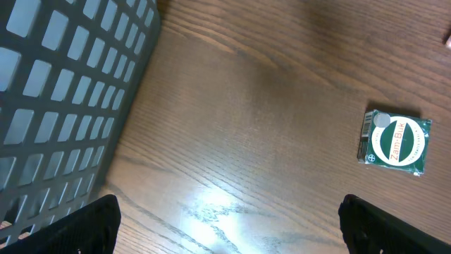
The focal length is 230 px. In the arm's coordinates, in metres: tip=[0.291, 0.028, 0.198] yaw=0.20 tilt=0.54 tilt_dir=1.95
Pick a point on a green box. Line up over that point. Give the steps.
Green box: at (395, 133)
Spot straight below the gripper: (242, 165)
Offset right in the image ≈ 0.175 m
Offset up in the image ≈ 0.041 m
Image right, in the arm's axes = (cos(yaw), sin(yaw)) = (cos(0.20), sin(0.20)) = (0.980, 0.199)
Image up, in the arm's axes = (-sin(yaw), cos(yaw)) = (-0.199, 0.980)
Move = offset right × image right + offset up × image up = 0.175 × (0.980, 0.199) + 0.041 × (-0.199, 0.980) = (0.163, 0.075) m
Goal = tip + move = (0.291, 0.028) + (0.163, 0.075) = (0.454, 0.103) m
Distance to move = √(0.163² + 0.075²) = 0.179 m
Already lined up (within 0.02 m)? 0.179 ≥ 0.02, so no
